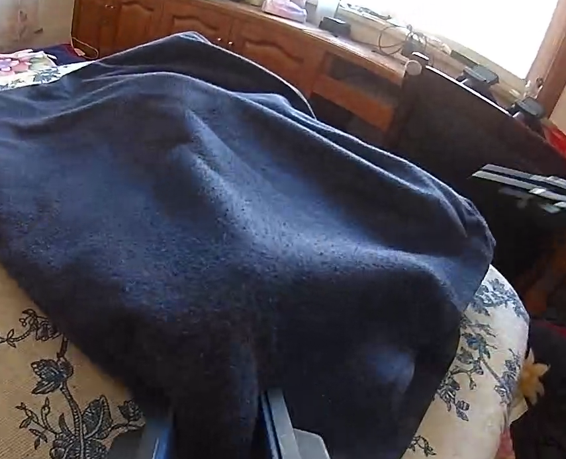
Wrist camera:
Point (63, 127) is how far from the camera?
18.7 centimeters
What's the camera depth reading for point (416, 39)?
136.9 centimeters
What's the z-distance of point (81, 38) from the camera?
174.3 centimeters
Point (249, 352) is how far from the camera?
10.9 centimeters
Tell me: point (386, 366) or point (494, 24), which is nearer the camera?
Point (386, 366)
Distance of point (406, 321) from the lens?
14.7 centimeters
